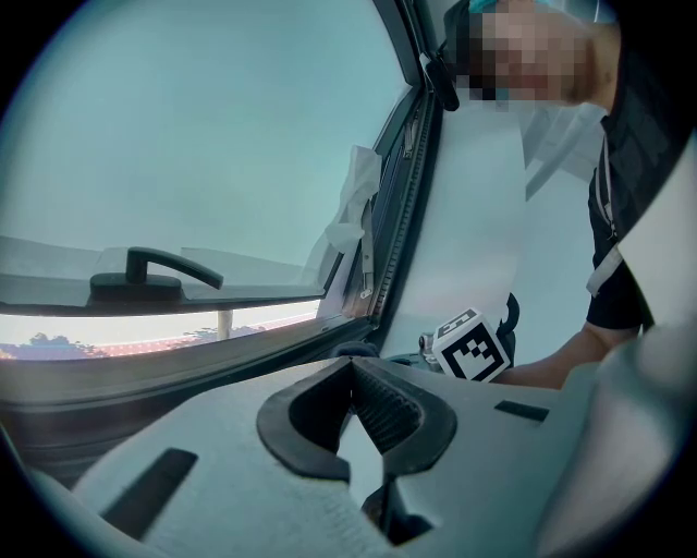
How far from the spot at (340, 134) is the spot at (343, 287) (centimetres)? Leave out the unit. 38.8
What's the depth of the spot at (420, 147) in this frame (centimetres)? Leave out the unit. 35.1
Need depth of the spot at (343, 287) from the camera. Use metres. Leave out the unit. 0.479
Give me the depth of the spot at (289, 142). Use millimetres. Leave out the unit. 223
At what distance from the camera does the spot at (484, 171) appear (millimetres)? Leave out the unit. 317
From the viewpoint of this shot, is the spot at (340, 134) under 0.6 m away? yep
